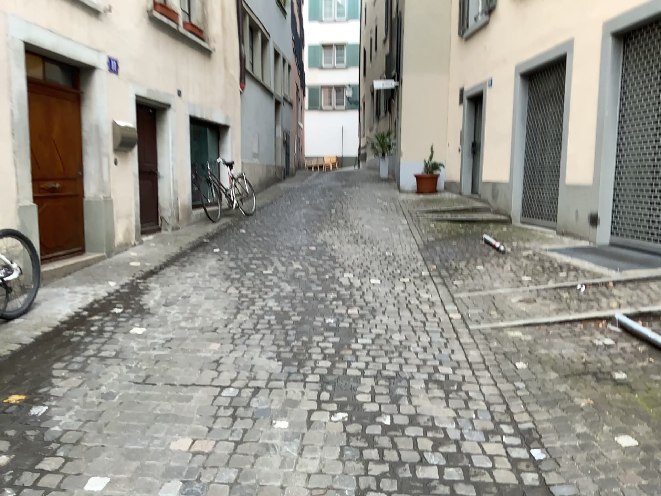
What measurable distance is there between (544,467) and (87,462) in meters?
1.98

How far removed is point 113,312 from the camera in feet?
13.9

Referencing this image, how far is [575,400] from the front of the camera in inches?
114

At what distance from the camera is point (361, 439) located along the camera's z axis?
2.58m

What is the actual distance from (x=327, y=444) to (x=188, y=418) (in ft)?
2.39

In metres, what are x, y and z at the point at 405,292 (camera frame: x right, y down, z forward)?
(0.72, 0.39, 4.91)

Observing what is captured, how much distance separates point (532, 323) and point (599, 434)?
1.53 m

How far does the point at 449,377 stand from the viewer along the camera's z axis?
3232mm

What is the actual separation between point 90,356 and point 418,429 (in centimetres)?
207

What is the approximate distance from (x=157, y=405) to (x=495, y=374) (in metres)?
1.94

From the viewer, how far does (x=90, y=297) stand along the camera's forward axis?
4.62 m

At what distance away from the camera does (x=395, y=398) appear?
2973 mm

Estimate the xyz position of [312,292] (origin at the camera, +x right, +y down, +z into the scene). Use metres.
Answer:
(-0.11, 0.39, 4.87)

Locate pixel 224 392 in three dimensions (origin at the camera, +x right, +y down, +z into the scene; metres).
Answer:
(-0.55, 0.79, 3.00)

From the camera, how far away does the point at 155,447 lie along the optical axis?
249 centimetres

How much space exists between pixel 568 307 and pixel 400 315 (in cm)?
133

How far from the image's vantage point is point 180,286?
4.99m

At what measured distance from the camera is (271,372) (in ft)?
10.7
